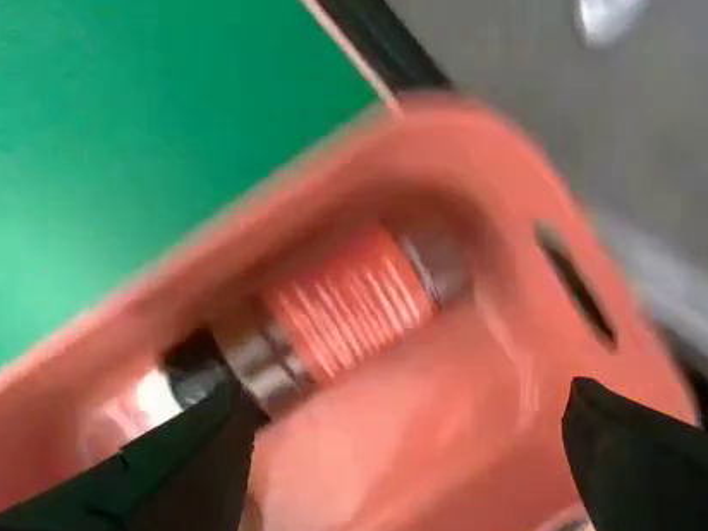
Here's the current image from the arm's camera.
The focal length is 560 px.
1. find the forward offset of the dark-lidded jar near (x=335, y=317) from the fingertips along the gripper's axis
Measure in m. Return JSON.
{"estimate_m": 0.082}
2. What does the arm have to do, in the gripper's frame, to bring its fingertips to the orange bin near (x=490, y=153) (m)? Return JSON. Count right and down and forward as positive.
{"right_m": 0.029, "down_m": -0.044, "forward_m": 0.073}
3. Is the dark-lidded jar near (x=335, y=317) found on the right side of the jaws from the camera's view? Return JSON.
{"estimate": false}
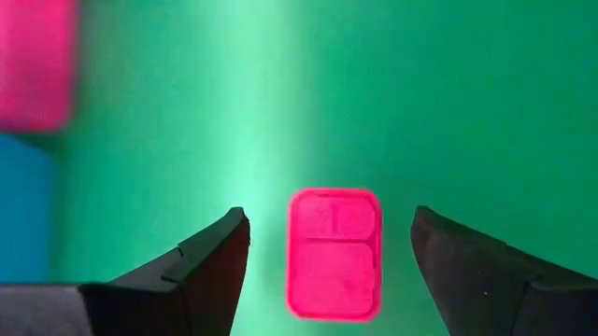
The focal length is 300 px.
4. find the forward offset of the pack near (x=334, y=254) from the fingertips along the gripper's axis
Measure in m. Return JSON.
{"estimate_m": 0.032}
